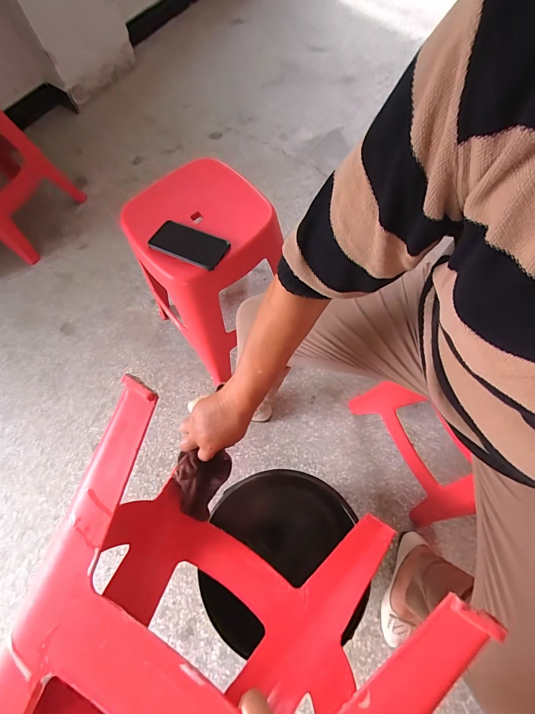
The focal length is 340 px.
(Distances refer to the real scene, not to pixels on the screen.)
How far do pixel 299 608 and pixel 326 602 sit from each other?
0.05m

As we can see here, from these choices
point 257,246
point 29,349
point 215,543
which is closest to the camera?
point 215,543

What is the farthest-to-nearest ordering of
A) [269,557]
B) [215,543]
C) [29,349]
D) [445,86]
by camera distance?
1. [29,349]
2. [269,557]
3. [215,543]
4. [445,86]

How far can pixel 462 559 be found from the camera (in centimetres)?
86.8

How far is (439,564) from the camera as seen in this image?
69.3 cm

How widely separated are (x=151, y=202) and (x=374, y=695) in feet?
2.72

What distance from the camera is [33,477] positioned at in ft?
3.33

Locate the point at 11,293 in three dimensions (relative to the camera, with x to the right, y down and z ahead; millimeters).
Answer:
(-982, -243, 1312)

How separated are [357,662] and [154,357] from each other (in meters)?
0.98

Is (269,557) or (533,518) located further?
(269,557)

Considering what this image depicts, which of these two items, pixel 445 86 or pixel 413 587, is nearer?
pixel 445 86

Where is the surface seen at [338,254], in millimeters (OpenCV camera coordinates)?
(69, -99, 330)

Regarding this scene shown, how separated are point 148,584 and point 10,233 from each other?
1.39 metres

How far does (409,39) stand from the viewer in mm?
1602

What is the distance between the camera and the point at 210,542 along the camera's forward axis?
59.9 cm

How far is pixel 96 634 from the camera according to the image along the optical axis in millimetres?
287

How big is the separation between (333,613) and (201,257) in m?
0.66

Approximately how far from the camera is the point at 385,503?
0.92 m

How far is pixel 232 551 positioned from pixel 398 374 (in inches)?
16.39

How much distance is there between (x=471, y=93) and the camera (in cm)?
17.0

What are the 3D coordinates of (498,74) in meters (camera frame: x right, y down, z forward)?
(0.108, -0.132, 0.159)

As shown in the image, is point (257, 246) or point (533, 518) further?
point (257, 246)

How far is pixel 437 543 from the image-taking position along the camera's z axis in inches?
34.30
